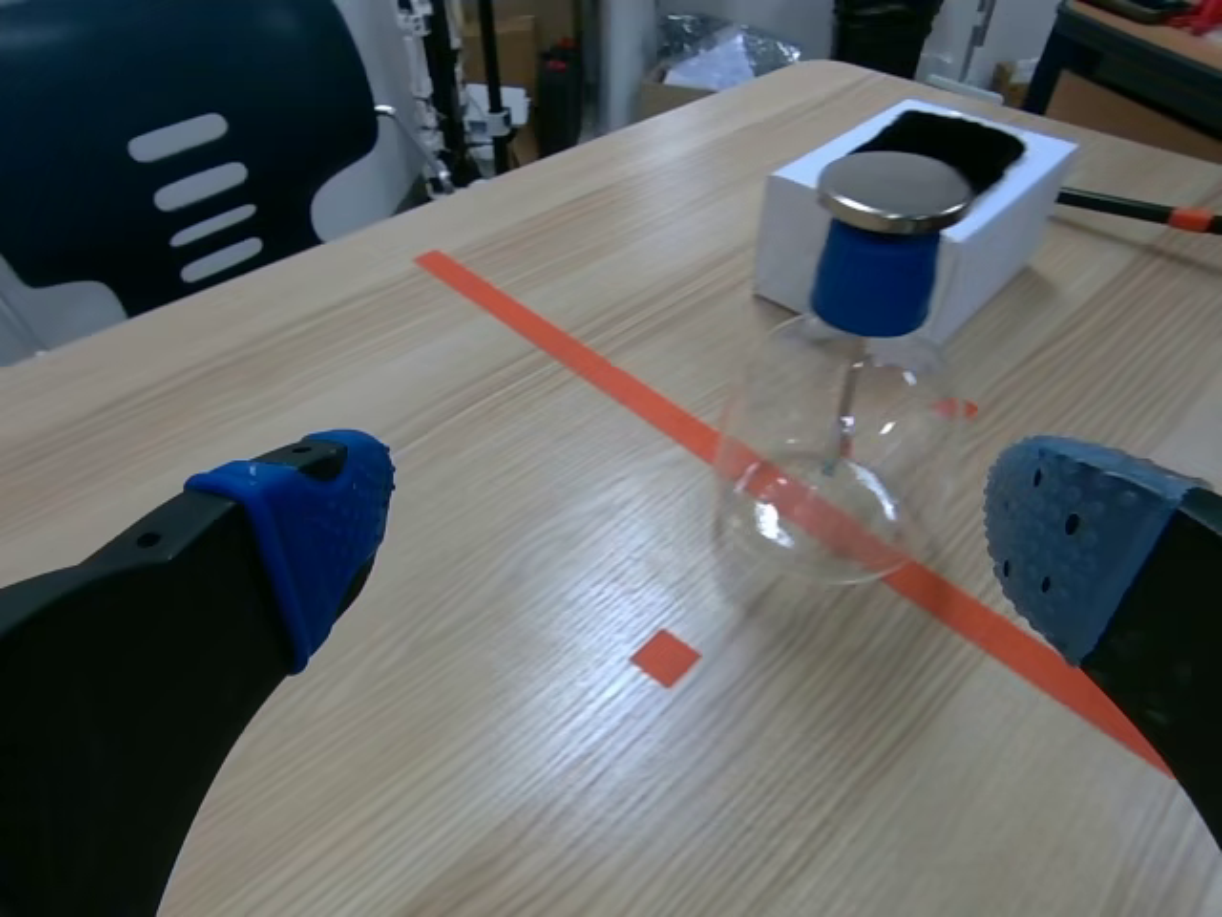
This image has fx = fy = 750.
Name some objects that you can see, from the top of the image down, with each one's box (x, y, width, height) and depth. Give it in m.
1. black office chair: [0, 0, 418, 315], 0.751 m
2. clear plastic bag: [659, 13, 143, 77], 1.940 m
3. cardboard box: [464, 15, 76, 82], 1.899 m
4. cardboard box: [991, 61, 40, 48], 1.904 m
5. cardboard box: [636, 67, 78, 55], 1.935 m
6. white box: [754, 99, 323, 245], 0.390 m

